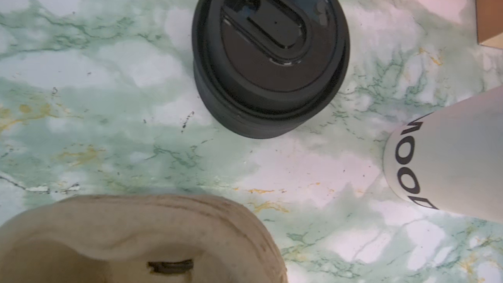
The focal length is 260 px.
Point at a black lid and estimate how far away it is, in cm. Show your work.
Pixel: (270, 31)
Edges: (193, 51), (348, 39)
Size in the image = √((348 - 193)² + (51 - 39)²) = 155 px
True size ≈ 8.1 cm
Distance = focal length · true size / size in the image = 260 · 8.1 / 155 = 13.6 cm
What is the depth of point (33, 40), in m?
0.146
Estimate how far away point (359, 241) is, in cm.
19.9
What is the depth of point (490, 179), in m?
0.128
